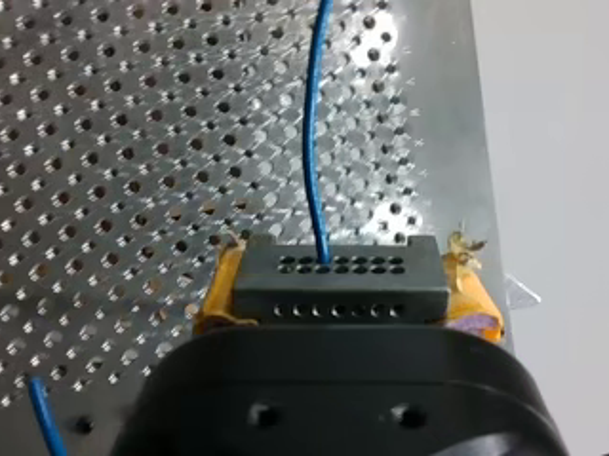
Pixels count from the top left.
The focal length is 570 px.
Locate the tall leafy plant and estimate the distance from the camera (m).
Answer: Not visible.
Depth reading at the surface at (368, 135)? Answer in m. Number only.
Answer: 0.391
